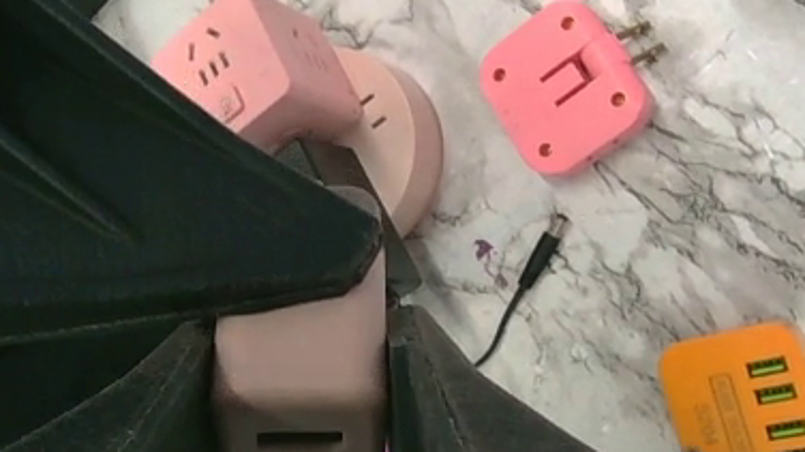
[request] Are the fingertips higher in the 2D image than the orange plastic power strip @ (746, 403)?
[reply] yes
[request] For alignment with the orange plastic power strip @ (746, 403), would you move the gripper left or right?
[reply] right
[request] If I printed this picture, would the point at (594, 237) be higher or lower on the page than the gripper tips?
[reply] higher
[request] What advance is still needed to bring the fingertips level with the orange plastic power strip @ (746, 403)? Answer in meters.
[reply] 0.056 m
